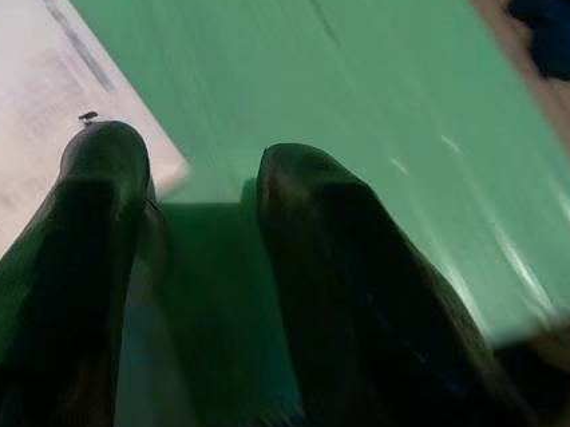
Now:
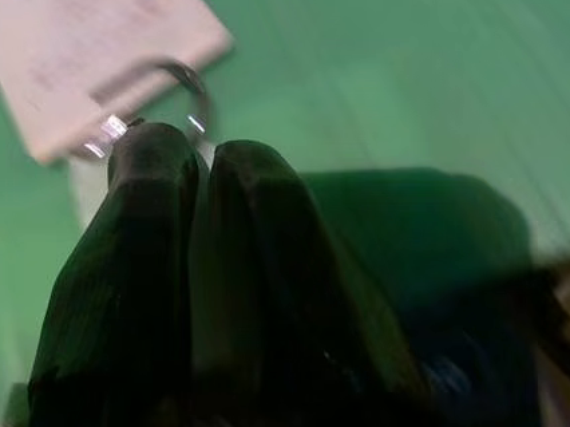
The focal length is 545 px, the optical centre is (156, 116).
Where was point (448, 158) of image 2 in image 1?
hidden
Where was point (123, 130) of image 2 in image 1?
hidden
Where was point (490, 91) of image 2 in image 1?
hidden
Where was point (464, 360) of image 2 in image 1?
out of view
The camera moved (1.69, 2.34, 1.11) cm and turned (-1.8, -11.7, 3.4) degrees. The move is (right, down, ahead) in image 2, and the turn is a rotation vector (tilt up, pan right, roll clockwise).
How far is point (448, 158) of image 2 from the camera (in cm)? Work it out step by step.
Match in image 1: hidden, so can't triangulate
Estimated depth: about 11.4 cm
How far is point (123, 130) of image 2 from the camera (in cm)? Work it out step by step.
Match in image 1: hidden, so can't triangulate
Estimated depth: about 12.2 cm
